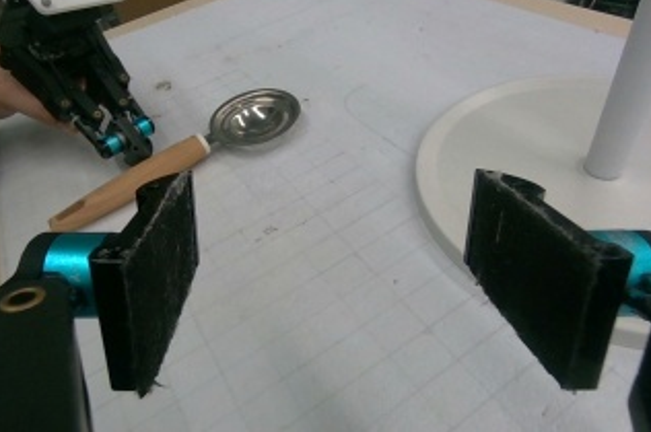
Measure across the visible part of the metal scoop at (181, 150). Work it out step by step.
Physical size ≈ 17.2 cm
Edges: (85, 195), (295, 99)
Size in pixels = √((295 - 85)² + (195 - 99)²) = 231 px
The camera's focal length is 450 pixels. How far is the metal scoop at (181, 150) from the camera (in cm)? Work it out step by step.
Depth = focal length × physical size / size in pixels = 450 × 17.2 / 231 = 33.5 cm
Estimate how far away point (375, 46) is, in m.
0.433
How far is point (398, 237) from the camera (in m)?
0.259
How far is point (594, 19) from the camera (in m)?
0.400
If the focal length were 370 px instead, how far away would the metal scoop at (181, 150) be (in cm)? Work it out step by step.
Depth = focal length × physical size / size in pixels = 370 × 17.2 / 231 = 27.5 cm
